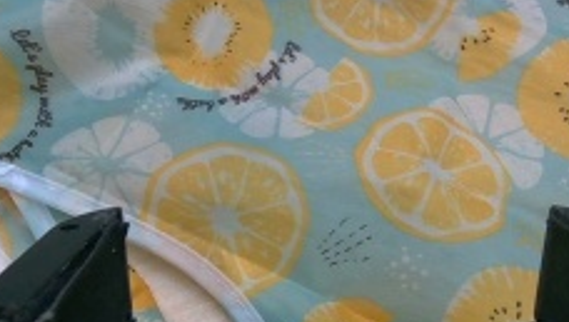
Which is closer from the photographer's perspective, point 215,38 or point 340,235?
point 340,235

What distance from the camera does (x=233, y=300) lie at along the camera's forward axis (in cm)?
17.0

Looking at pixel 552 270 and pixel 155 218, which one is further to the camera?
pixel 155 218

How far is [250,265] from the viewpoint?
0.575 ft

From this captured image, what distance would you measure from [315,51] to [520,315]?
0.11m

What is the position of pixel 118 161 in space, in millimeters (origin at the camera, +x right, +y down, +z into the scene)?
(-57, 0, 188)

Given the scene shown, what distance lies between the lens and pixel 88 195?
18.4 cm

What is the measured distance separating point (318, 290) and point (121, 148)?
3.29 inches

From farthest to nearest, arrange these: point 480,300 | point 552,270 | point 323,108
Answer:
point 323,108
point 480,300
point 552,270

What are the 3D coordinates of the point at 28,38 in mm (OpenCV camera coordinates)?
(-92, -44, 199)

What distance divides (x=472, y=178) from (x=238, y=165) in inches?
3.03

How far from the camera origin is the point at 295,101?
0.636ft

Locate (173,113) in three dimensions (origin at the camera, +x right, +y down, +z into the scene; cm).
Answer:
(-3.9, -1.7, 19.5)

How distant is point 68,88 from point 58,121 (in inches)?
0.51

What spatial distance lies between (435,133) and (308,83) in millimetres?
48

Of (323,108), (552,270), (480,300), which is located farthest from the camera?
(323,108)

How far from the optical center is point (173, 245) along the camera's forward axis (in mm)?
176

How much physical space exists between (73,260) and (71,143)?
125 mm

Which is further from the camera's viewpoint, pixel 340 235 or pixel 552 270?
pixel 340 235

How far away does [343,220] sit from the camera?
0.566 feet

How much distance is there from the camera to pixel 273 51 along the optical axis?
0.20 metres

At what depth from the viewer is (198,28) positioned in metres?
0.21

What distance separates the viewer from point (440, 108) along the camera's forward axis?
190 mm
